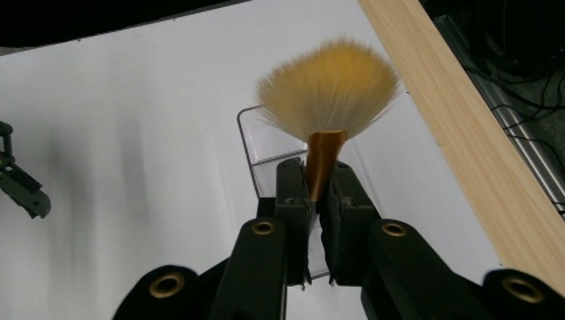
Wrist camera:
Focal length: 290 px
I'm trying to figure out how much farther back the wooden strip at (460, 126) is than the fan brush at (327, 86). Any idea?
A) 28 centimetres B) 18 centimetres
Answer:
A) 28 centimetres
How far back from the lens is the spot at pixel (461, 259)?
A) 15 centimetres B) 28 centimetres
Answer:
B) 28 centimetres
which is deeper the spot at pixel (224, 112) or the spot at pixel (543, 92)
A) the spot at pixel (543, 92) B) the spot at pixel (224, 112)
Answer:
A) the spot at pixel (543, 92)
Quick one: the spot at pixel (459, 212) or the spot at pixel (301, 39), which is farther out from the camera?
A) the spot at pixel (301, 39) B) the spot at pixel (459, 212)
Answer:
A) the spot at pixel (301, 39)
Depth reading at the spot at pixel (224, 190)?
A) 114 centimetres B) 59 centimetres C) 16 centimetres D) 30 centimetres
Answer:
D) 30 centimetres
